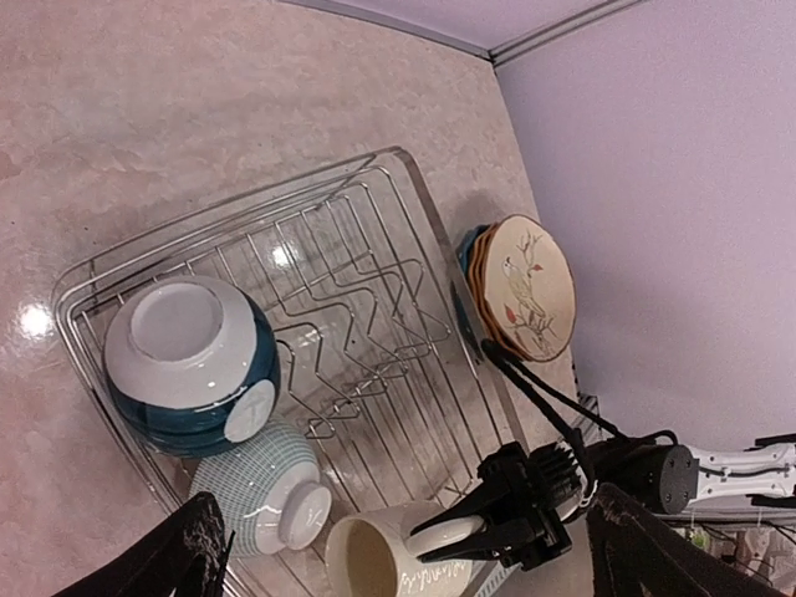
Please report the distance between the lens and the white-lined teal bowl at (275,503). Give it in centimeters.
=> Roughly 23.9cm from the viewpoint.
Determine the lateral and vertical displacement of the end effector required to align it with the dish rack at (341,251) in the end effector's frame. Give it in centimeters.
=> It's 5.8cm left and 6.4cm down in the gripper's frame.
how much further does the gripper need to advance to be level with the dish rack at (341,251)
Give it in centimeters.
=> Around 35.7cm to go.
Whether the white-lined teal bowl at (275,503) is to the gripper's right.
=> no
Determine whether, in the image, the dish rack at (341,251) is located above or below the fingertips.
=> In the image, the dish rack at (341,251) is above the fingertips.
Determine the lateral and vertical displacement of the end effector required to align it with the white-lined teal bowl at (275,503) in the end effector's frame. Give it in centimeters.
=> Go 7.6cm left and 12.9cm down.
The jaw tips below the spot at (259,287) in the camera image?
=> Yes.
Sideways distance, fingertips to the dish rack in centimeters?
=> 5.8cm left, more or less.
